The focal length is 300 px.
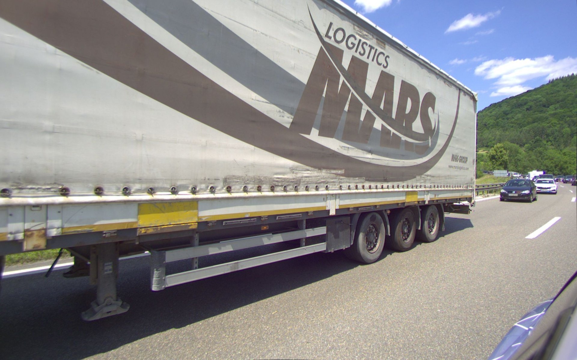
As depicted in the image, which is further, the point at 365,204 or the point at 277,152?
the point at 365,204

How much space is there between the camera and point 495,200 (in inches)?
736

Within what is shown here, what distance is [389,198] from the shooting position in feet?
17.9

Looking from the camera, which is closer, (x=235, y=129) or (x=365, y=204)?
(x=235, y=129)

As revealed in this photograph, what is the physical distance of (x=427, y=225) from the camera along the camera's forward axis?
6.75m

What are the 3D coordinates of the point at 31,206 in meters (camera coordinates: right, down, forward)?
(-1.78, 0.20, 2.09)

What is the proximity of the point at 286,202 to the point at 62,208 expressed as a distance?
7.42ft

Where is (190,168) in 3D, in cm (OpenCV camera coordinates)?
(-91, -8, 289)

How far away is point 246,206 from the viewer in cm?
332

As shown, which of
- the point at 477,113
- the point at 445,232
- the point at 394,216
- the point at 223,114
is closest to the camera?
the point at 223,114

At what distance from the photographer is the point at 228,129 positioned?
3181 mm

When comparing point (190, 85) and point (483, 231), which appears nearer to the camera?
point (190, 85)

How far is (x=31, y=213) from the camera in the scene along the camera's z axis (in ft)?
6.85

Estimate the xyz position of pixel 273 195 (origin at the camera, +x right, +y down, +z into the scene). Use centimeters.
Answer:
(-13, 22, 356)

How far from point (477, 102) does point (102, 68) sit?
975cm

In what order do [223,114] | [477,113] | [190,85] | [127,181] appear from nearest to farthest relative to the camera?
[127,181] → [190,85] → [223,114] → [477,113]

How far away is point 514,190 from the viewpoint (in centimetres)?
1902

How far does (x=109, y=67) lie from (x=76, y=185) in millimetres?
929

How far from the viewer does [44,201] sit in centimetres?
211

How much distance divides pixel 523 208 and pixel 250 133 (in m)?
15.9

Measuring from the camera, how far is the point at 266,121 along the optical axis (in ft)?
11.4

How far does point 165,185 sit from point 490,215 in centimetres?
1284

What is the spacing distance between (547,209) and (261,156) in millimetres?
16036
